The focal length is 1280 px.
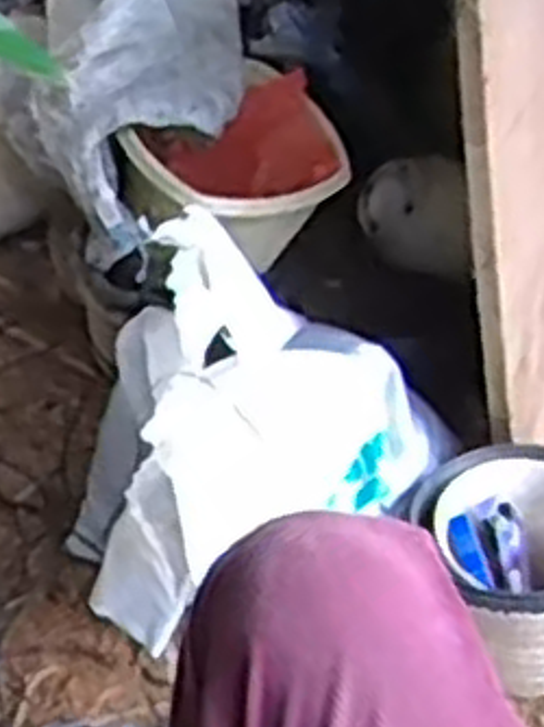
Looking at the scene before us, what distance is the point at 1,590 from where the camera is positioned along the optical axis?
1.170 metres

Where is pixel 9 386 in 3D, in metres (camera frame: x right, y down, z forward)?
(-0.291, 0.024, 1.433)

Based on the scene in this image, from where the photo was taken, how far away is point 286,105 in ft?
4.269

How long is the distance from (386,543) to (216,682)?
8.3 cm

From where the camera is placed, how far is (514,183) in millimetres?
1049

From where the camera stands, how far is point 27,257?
5.282 feet

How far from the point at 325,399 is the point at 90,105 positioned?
1.162 ft

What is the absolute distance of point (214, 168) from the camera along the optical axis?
1.280m

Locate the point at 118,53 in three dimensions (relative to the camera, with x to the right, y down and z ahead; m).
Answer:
(-0.144, -0.292, 1.194)

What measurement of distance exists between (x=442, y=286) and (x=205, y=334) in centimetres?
53.3

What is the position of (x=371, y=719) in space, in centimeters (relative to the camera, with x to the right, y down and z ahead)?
(3.5, 12.5, 45.9)

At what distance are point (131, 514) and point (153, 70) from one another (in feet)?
1.425

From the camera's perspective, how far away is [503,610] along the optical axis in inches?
38.19

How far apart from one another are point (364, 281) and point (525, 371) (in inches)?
14.74

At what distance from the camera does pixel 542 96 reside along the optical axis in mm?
1102

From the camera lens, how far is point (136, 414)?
3.527 feet

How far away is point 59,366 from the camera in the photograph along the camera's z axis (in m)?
1.471

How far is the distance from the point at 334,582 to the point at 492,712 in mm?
78
